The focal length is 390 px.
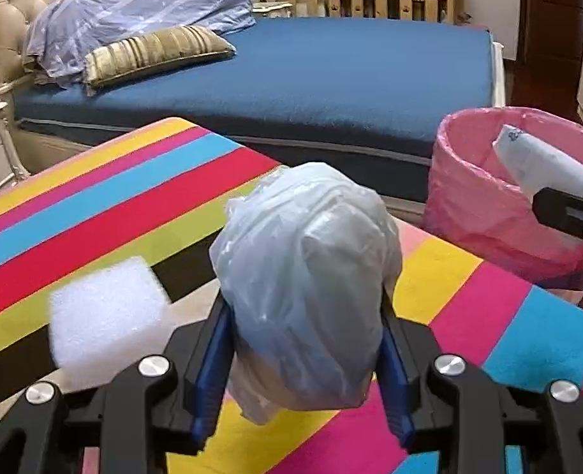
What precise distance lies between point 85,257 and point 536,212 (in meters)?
0.317

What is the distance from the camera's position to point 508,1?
9.217 ft

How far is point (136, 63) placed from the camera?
117.8 cm

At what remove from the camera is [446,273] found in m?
0.253

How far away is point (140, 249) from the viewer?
0.296 meters

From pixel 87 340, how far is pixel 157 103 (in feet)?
3.309

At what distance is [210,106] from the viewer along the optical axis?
948 millimetres

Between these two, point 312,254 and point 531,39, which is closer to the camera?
point 312,254

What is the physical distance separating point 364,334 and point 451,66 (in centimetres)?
124.2

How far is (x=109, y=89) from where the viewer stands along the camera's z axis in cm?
118.8

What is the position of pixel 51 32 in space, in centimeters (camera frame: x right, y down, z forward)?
(-101.3, -81.5, 124.7)

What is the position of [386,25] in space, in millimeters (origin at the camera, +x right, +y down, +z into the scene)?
(481, -1059, 1732)

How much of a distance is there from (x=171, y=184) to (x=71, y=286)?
19.4 centimetres

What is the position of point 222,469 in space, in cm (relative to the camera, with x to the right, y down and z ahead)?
(-3.3, 11.2, 16.2)

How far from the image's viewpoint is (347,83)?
3.147ft

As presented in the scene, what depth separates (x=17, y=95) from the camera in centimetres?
144.4

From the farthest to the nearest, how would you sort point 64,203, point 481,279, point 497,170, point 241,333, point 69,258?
point 497,170 > point 64,203 > point 69,258 > point 481,279 > point 241,333

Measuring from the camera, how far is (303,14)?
3.060 meters

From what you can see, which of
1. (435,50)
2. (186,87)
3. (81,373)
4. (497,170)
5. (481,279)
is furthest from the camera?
(435,50)

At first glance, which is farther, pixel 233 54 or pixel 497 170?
pixel 233 54

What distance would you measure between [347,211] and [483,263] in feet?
0.669

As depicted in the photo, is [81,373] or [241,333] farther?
[81,373]

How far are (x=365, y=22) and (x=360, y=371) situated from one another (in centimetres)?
215.0
